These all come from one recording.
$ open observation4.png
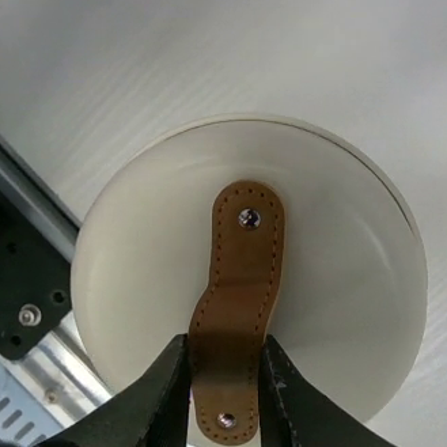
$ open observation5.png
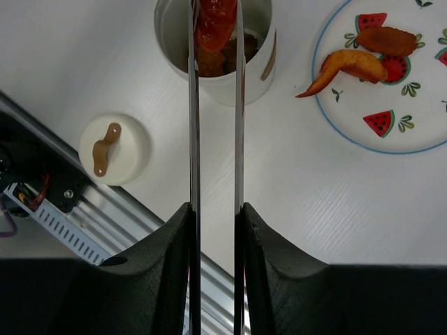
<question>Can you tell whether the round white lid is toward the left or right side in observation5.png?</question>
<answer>left</answer>
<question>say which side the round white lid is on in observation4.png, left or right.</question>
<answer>right</answer>
